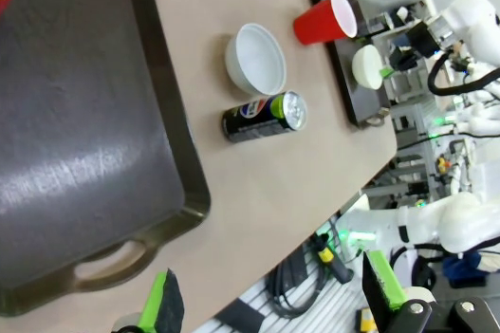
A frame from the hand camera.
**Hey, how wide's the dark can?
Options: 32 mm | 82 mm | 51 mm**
51 mm

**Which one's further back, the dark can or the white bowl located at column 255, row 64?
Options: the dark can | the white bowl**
the white bowl

